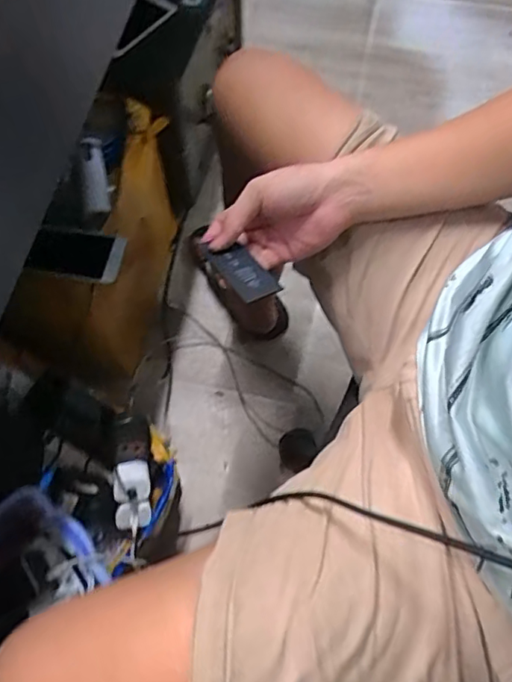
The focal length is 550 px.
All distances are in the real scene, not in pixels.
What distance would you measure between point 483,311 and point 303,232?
0.196 m

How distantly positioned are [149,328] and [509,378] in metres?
0.759

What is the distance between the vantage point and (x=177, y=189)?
1035 millimetres

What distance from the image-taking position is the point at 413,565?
0.402 metres

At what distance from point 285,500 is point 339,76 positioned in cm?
103.3

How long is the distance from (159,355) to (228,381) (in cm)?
13.8

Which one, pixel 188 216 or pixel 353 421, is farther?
pixel 188 216

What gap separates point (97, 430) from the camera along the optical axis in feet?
2.676

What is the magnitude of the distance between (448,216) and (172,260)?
2.201 feet

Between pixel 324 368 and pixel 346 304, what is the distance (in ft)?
1.540

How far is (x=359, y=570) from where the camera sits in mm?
402

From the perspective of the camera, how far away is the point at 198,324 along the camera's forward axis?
3.515 feet

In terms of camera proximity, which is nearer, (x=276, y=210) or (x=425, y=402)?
(x=425, y=402)

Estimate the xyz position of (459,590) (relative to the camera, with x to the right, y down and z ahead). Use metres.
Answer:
(0.143, 0.176, 0.394)

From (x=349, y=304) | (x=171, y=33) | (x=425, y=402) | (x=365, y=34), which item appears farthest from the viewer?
(x=365, y=34)

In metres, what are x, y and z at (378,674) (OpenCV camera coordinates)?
(0.083, 0.228, 0.380)

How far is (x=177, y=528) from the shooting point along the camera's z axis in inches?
35.22

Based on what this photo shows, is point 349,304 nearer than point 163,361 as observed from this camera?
Yes

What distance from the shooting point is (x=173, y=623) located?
0.386m

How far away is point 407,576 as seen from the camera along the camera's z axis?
399 mm

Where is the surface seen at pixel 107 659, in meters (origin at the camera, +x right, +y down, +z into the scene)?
(-0.098, 0.211, 0.366)

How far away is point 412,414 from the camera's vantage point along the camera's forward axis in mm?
438

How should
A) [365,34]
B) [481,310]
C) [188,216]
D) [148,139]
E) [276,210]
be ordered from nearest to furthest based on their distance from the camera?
1. [481,310]
2. [276,210]
3. [148,139]
4. [188,216]
5. [365,34]
